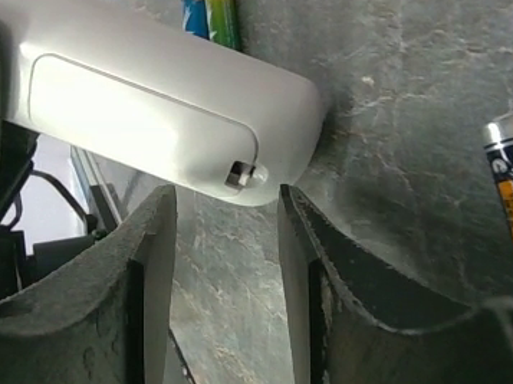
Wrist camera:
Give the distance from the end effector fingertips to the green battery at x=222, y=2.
Approximately 3.2 inches.
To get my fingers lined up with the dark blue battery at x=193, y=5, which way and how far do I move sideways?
From here, 0.5 inches to the left.
